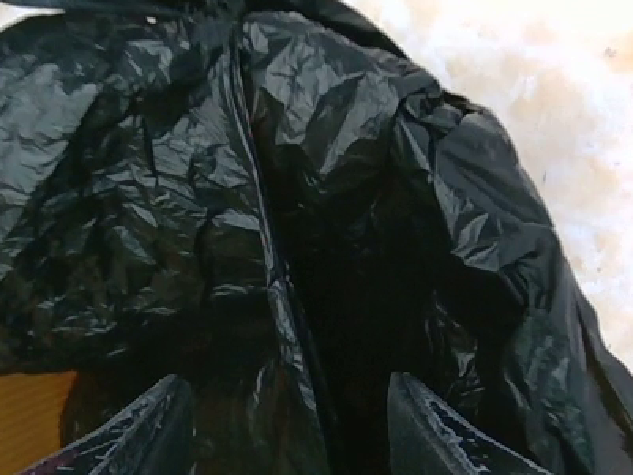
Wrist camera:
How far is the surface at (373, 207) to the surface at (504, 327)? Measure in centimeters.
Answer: About 3.8cm.
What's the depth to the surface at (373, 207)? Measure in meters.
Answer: About 0.150m.
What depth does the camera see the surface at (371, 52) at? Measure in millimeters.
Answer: About 147mm.
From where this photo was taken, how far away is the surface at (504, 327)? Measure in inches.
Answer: About 5.4in.
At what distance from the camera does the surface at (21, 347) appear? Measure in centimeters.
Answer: About 18.0cm.
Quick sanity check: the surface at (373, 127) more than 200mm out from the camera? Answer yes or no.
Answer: No.
